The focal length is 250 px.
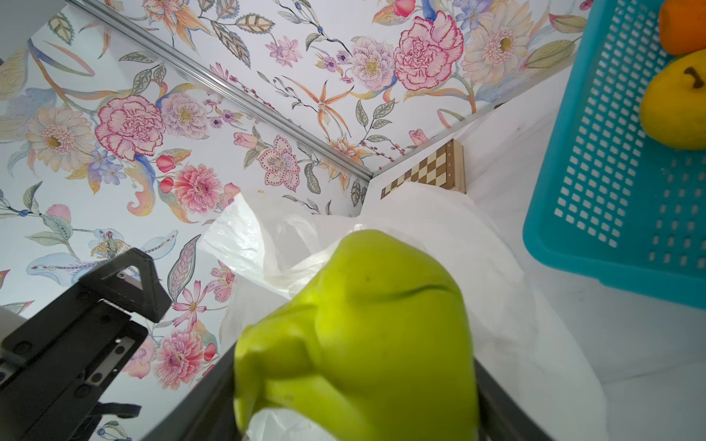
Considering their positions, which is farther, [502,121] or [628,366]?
[502,121]

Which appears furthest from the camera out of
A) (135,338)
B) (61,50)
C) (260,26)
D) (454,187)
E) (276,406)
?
(61,50)

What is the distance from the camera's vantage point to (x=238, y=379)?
73 mm

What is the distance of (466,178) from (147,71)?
34.13 inches

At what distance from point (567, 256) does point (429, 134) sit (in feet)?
1.722

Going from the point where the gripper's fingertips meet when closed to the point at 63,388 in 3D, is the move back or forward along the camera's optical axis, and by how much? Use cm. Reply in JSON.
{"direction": "forward", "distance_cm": 7.0}

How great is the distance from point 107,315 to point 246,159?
0.618 m

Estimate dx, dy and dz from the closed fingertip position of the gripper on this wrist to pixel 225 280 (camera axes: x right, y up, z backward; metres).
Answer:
(-0.328, -0.137, -0.591)

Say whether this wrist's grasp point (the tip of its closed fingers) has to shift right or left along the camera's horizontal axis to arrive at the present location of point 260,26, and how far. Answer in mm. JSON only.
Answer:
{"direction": "left", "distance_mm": 190}

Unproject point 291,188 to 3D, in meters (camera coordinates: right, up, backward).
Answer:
(-0.174, 0.063, -0.820)

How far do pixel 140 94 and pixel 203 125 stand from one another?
16.2 cm

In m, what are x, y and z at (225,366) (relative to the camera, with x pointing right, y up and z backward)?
(-0.036, -0.046, -0.076)

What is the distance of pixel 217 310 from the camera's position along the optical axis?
2.181 ft

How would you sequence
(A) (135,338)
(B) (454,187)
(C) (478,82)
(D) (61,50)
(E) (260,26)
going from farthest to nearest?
1. (D) (61,50)
2. (E) (260,26)
3. (C) (478,82)
4. (B) (454,187)
5. (A) (135,338)

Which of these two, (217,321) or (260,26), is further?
(217,321)

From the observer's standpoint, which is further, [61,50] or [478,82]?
[61,50]

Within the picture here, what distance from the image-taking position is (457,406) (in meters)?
0.064

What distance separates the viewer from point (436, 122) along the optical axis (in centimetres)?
63.6

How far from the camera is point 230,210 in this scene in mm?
180

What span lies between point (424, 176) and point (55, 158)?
2.789 feet

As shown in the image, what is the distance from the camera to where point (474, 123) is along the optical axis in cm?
52.6

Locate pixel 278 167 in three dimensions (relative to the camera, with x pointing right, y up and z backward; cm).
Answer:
(-21.6, 12.9, -81.1)

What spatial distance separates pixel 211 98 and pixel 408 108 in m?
0.587

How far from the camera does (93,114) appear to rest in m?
0.617

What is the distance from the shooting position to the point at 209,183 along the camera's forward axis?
71.0 cm

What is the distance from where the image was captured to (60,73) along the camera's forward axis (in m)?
0.602

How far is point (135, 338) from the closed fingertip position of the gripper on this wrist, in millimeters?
219
